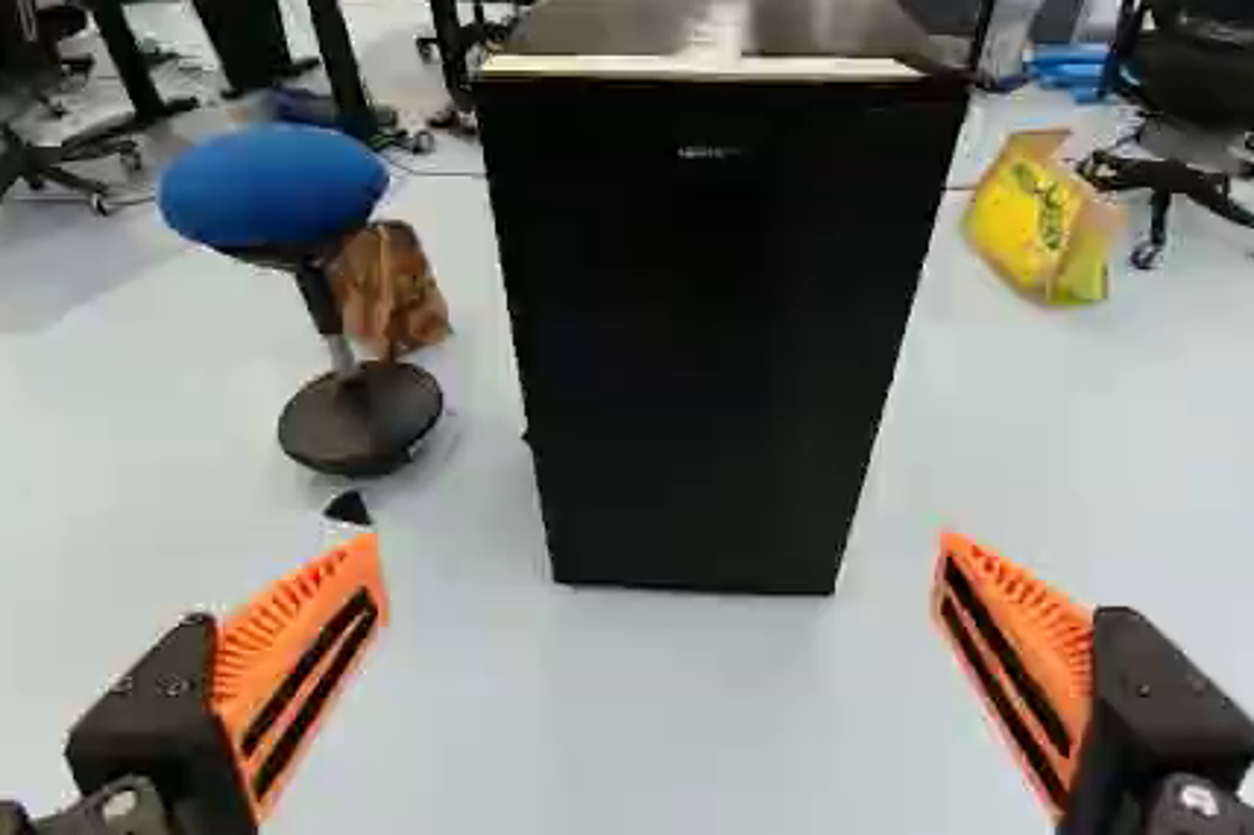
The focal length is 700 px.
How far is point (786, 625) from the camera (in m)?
1.063
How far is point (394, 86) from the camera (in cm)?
312.1
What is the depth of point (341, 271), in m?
1.566
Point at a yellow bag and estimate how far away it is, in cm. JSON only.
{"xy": [1044, 218], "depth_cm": 172.3}
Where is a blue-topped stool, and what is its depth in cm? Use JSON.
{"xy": [276, 186], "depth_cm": 95.5}
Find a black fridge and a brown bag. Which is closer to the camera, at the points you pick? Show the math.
Black fridge: pixel (716, 326), depth ≈ 78.7 cm
Brown bag: pixel (388, 288), depth ≈ 149.0 cm
Depths: 78.7 < 149.0
Answer: black fridge
